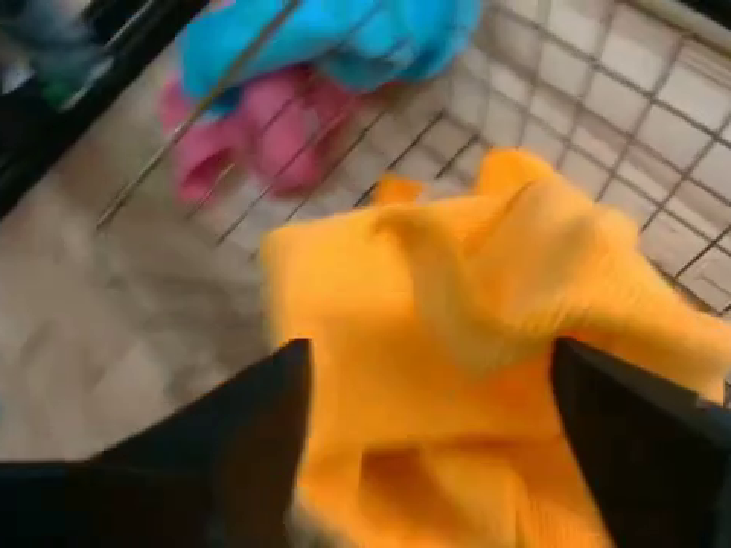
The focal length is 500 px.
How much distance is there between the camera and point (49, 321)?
393 mm

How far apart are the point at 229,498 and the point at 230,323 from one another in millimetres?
284

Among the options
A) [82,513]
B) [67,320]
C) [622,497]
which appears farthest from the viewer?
[67,320]

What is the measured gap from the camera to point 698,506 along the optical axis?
6.1cm

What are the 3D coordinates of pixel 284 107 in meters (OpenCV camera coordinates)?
(-0.052, -0.108, 0.324)

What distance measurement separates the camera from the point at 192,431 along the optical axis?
0.218 feet

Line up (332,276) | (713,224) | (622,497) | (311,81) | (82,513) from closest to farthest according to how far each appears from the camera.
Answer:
(82,513)
(622,497)
(332,276)
(713,224)
(311,81)

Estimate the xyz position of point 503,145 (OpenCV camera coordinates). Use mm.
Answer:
(87, -81, 307)

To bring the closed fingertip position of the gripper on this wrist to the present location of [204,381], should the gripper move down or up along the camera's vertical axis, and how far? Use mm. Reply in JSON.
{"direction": "down", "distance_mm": 53}

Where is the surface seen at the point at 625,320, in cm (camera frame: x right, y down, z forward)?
(6.8, 1.2, 12.6)

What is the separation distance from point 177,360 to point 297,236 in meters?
0.178

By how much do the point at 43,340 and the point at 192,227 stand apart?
0.149m

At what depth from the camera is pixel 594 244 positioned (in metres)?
0.140

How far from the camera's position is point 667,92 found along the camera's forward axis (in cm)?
28.2

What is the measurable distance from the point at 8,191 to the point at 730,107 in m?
0.529

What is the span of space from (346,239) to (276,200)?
0.150m

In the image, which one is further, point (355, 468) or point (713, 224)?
point (713, 224)

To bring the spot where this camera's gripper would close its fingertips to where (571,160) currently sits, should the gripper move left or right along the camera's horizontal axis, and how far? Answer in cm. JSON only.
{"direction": "right", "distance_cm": 10.8}

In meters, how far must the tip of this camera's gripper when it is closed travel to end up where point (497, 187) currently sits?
0.172

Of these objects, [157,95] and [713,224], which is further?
[157,95]

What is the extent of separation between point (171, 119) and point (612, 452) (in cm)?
37.9

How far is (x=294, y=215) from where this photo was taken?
341 millimetres

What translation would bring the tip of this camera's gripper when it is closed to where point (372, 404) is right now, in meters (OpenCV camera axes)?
(-0.014, 0.025, 0.057)

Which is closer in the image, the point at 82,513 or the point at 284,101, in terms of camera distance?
the point at 82,513

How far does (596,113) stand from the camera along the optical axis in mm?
293

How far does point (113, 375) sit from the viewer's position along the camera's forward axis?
0.362 m

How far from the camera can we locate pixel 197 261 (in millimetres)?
361
